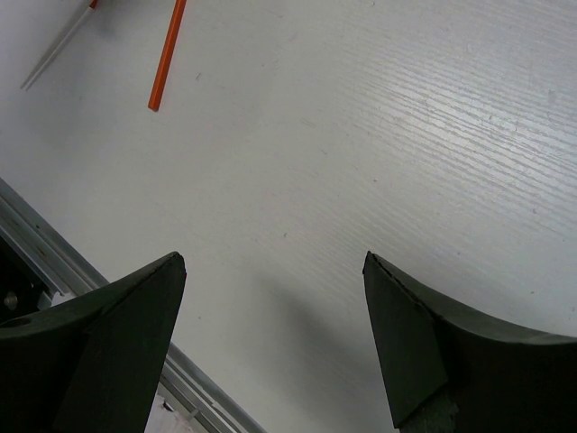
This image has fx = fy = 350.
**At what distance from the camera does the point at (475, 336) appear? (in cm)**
I'd estimate 6.6 centimetres.

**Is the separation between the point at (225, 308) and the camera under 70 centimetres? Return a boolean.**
True

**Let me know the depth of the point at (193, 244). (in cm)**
Maybe 28.3 centimetres.

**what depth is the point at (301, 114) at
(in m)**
It's roughly 0.241 metres from the lens.

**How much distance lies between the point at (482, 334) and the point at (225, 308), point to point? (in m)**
Roughly 0.225 metres.

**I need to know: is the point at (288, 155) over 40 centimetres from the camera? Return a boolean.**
False

